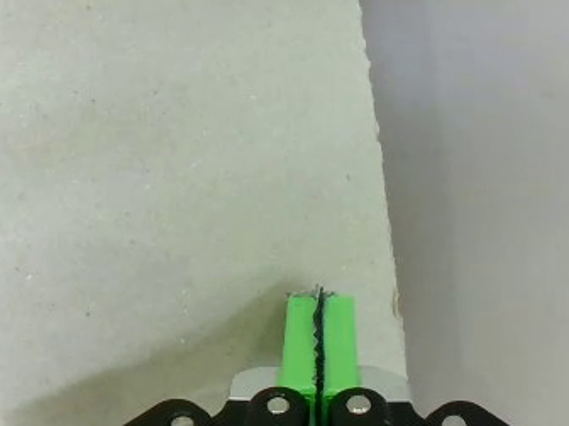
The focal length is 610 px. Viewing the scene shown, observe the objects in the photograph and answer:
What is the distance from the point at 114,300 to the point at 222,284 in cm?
2.5

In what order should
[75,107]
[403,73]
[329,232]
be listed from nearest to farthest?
[75,107]
[329,232]
[403,73]

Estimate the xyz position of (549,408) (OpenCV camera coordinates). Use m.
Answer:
(0.112, 0.084, 0.236)

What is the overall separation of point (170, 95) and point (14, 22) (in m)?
0.036

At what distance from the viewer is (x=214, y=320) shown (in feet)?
0.459

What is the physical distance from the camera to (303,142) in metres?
0.135

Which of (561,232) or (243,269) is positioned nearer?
(243,269)

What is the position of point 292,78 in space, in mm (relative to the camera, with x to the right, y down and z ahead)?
(2, -29, 130)

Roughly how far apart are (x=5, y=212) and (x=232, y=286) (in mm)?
53

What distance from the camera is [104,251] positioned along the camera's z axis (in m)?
0.128

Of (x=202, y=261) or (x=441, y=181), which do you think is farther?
(x=441, y=181)

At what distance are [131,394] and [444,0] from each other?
15.3 centimetres

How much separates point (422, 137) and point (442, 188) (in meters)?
0.020

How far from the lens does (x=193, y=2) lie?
0.120 meters

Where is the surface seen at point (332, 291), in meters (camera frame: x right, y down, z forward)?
(0.012, 0.019, 0.146)

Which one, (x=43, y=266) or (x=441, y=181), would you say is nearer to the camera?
(x=43, y=266)

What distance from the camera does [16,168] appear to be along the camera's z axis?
4.65 inches

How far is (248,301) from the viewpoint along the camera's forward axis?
0.141 m

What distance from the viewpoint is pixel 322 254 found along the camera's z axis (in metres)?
0.143

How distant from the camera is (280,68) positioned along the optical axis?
0.129 metres

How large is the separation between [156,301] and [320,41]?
0.068 metres

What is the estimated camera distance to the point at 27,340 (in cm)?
12.8

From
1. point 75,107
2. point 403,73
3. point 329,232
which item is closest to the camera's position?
point 75,107
